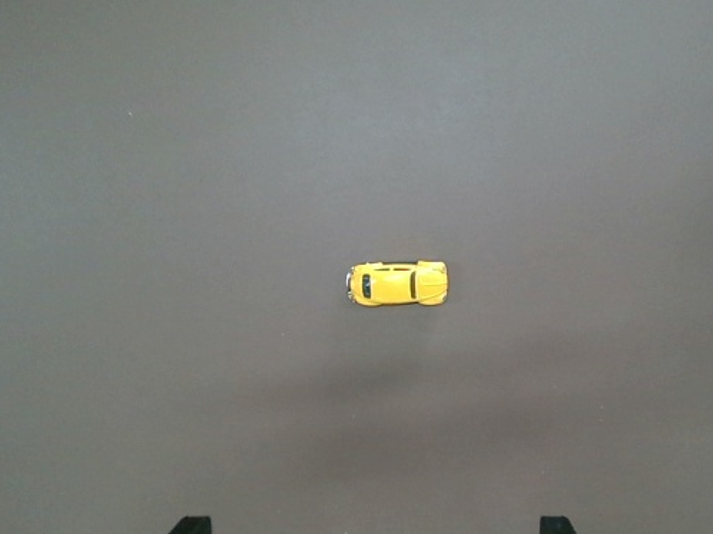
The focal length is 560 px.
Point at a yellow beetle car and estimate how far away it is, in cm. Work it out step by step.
Position in the image: (377, 284)
Edges: (347, 283), (447, 283)
Apparent size = 447 - 347 = 100 px
Physical size: about 10.8 cm
Depth = focal length * physical size / apparent size = 560 * 10.8 / 100 = 60.5 cm
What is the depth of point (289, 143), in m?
0.60
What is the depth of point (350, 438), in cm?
65.6
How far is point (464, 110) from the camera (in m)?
0.59
